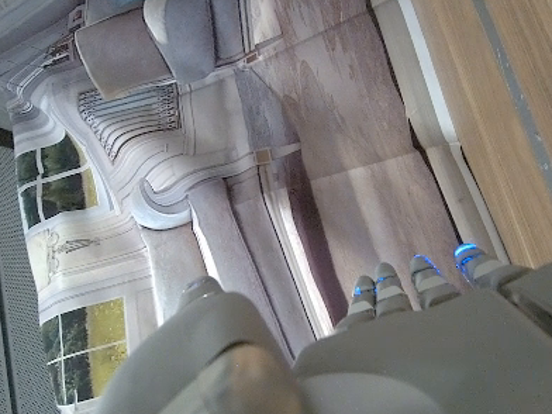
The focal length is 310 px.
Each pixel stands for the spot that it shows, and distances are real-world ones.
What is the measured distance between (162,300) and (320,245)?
0.344m

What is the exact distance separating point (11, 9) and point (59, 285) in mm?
637

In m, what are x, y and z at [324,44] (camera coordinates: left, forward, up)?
(-0.083, 0.525, 0.242)

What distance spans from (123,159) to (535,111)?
589 mm

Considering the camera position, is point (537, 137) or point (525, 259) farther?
point (525, 259)

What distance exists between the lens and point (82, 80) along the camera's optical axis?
2.152 feet

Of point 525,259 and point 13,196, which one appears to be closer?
point 525,259

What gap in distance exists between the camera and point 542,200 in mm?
257

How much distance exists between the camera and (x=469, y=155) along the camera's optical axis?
0.407m

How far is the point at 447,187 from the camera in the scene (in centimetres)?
40.9

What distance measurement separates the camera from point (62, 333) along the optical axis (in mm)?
625

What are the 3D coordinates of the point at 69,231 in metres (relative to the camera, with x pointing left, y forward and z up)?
(0.418, 0.689, -0.051)

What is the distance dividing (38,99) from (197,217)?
468mm

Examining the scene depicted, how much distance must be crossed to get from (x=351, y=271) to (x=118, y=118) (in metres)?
0.470

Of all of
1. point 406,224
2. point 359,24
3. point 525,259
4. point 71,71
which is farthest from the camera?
point 71,71

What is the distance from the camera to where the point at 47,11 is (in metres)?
0.815

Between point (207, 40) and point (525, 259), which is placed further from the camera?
point (207, 40)

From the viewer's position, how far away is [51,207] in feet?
2.362

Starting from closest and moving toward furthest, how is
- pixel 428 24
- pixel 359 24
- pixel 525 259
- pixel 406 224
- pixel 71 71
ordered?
pixel 525 259 → pixel 406 224 → pixel 428 24 → pixel 359 24 → pixel 71 71

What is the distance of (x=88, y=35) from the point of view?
692mm

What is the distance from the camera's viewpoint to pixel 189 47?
593mm

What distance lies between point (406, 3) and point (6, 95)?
2.878ft

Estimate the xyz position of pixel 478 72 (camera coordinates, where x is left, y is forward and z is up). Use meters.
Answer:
(-0.215, 0.320, 0.130)
